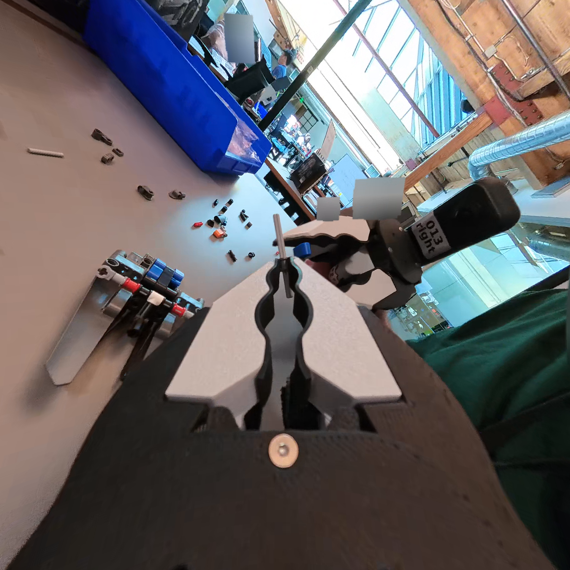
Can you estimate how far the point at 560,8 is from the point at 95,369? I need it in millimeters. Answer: 4492 millimeters
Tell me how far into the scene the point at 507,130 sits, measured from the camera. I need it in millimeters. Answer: 3150 millimeters
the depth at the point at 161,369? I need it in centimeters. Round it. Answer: 7 centimeters
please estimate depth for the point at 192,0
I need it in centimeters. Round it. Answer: 47 centimeters
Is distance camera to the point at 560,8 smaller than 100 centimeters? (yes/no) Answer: No
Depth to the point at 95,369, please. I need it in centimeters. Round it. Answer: 13 centimeters
